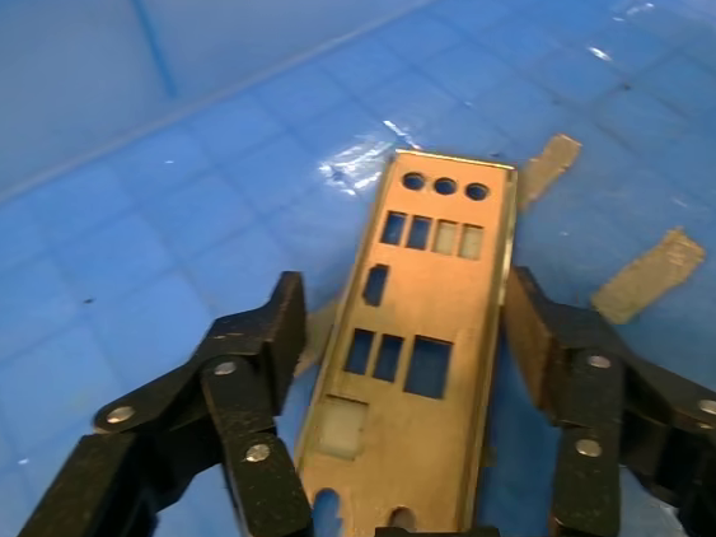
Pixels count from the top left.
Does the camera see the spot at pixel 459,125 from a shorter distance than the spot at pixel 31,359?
no
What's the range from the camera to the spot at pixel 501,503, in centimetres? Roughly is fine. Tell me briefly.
Approximately 16 centimeters.
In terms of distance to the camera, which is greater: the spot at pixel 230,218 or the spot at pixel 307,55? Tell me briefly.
I think the spot at pixel 307,55.
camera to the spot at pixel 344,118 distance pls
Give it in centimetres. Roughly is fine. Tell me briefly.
I'd estimate 25 centimeters.
